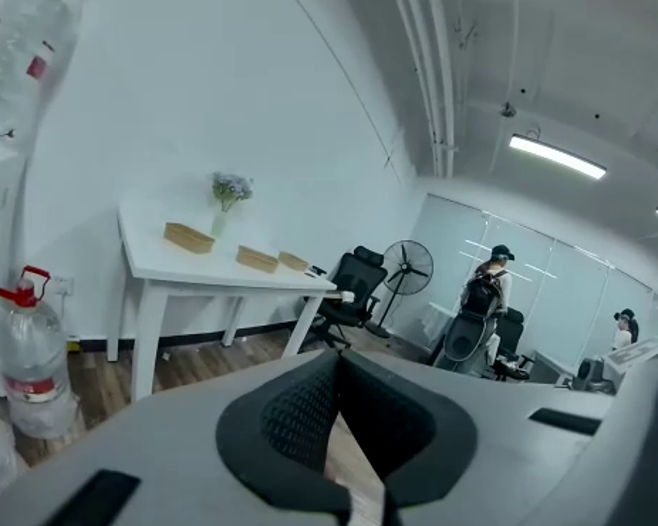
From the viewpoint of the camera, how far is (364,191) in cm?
228.3

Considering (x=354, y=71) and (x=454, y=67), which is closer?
(x=354, y=71)

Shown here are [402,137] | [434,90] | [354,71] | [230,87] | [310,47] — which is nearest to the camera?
[230,87]

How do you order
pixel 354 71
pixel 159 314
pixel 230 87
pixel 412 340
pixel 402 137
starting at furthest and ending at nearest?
pixel 412 340 > pixel 402 137 > pixel 354 71 > pixel 230 87 > pixel 159 314

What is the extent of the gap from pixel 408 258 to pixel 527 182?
8.560 feet

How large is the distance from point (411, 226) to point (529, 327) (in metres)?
2.635

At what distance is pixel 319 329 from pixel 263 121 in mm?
1799

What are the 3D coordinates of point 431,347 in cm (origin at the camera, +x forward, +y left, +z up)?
(315.2, -162.9, -138.6)

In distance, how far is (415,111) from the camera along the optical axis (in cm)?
252.3

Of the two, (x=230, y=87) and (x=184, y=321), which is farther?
(x=184, y=321)

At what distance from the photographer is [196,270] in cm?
52.6

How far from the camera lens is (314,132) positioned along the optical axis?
4.509 ft

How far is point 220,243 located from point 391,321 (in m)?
3.179

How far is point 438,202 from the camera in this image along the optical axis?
3460mm

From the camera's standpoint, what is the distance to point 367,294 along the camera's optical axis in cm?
223.9

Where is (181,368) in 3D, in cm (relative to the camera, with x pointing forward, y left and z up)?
(104.0, 84.2, -61.5)

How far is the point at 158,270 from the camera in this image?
417mm

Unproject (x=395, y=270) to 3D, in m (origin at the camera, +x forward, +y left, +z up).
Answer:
(3.273, -1.046, -0.130)

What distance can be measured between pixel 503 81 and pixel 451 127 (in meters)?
0.892

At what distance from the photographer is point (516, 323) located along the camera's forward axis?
98.78 inches

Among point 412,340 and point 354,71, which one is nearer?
point 354,71

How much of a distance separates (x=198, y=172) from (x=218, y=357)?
114.3 centimetres

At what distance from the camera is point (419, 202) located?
3.591 m
